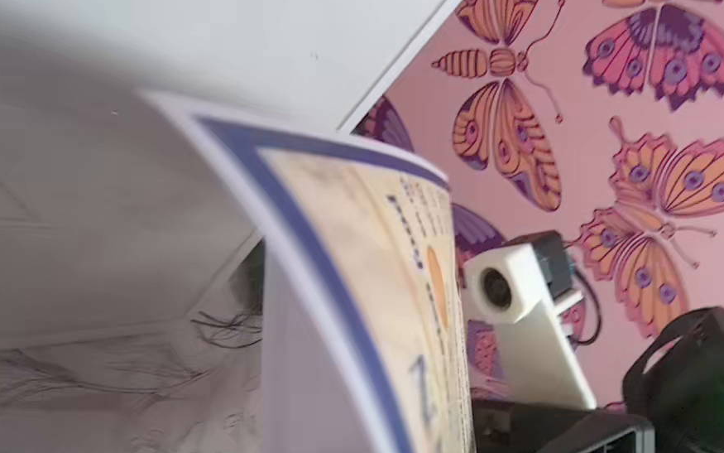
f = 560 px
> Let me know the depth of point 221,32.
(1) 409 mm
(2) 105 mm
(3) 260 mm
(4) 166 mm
(3)
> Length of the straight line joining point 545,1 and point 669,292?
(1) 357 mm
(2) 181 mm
(1)
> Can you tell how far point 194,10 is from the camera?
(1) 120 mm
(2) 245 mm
(2)
